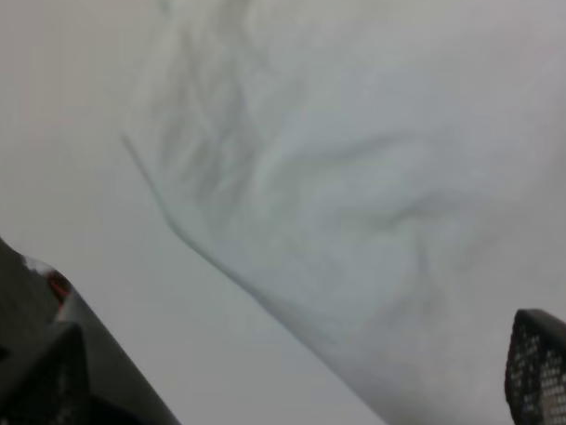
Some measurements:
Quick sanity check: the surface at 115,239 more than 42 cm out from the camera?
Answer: no
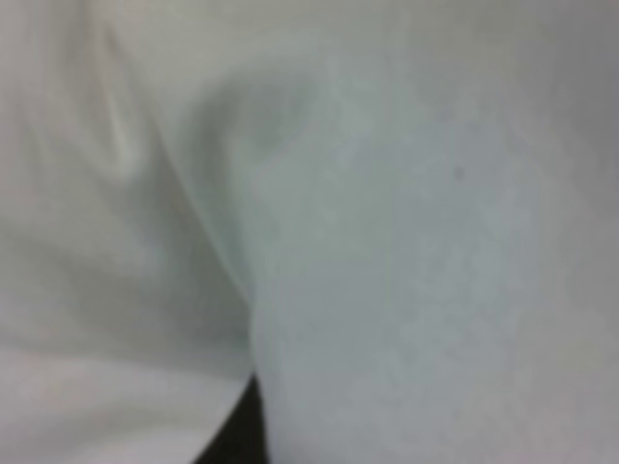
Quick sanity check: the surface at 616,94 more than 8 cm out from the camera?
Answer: yes
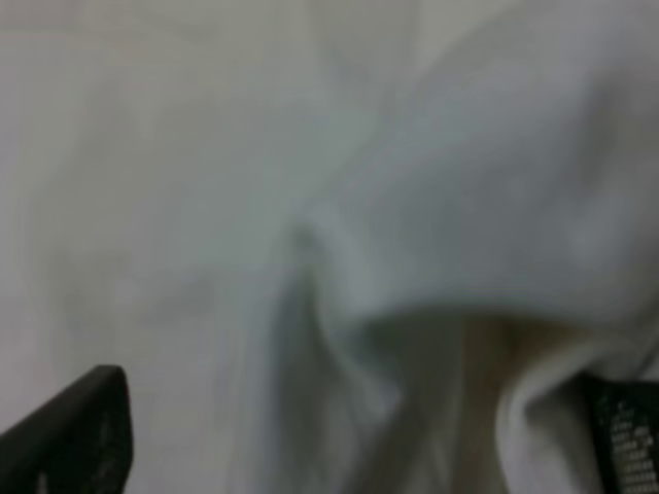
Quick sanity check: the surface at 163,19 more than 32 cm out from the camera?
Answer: no
